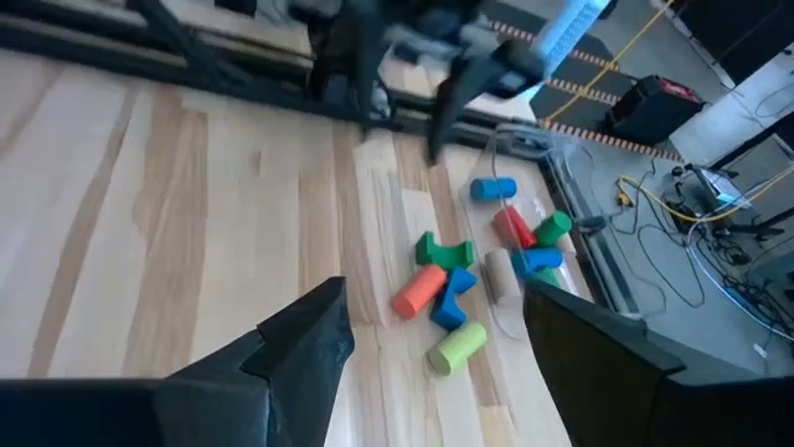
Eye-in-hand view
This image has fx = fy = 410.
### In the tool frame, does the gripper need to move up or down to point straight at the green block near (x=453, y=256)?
Shift down.

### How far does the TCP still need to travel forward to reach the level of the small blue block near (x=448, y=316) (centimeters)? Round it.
I'd say 26 centimeters.

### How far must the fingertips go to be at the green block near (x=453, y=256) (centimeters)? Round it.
Distance is 37 centimeters.

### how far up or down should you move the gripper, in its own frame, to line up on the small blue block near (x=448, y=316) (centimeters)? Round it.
The gripper should go 18 centimeters down.

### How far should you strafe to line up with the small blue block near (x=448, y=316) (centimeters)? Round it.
Something like 4 centimeters right.

